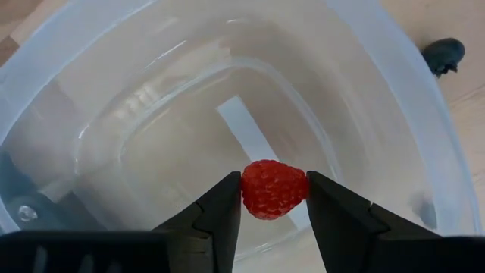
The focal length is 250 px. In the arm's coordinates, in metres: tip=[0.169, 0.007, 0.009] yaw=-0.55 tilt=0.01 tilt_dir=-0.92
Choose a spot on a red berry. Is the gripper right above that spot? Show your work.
Red berry: pixel (273, 188)
Spot straight below the gripper: (267, 182)
Offset right in the picture ~ 0.002 m
Offset up in the picture ~ 0.005 m (measured parallel to the ground, though from here the point appears below the landing spot)
Picture right, in the arm's axes = (cos(yaw), sin(yaw)) = (cos(-0.55), sin(-0.55)) = (0.853, -0.523)
Picture up, in the arm's axes = (-sin(yaw), cos(yaw)) = (0.523, 0.853)
Move = offset right * picture right + offset up * picture up = 0.002 * (0.853, -0.523) + 0.005 * (0.523, 0.853) = (0.004, 0.003) m
Goal = tip + move = (0.169, 0.007) + (0.004, 0.003) = (0.173, 0.010) m
Length of the move = sqrt(0.004**2 + 0.003**2) = 0.005 m
Lined up (within 0.02 m)? 0.005 < 0.02, so yes
